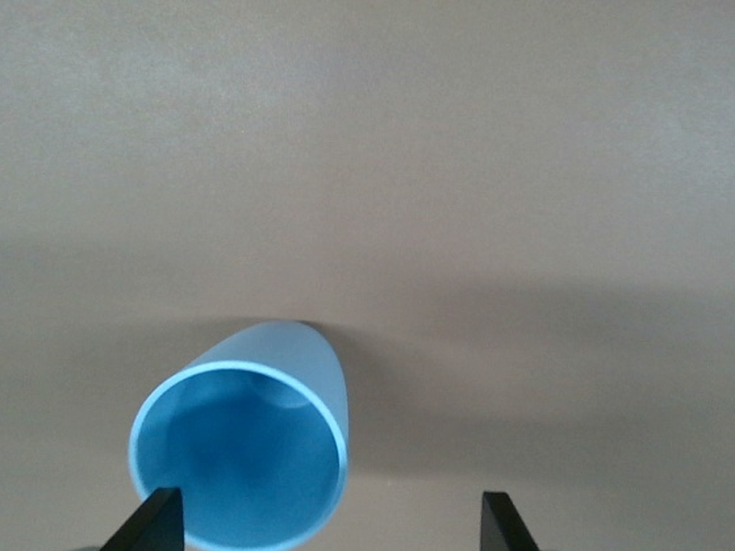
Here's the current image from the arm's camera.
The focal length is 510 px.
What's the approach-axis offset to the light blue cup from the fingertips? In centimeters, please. 9.4 cm
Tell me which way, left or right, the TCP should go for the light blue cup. left
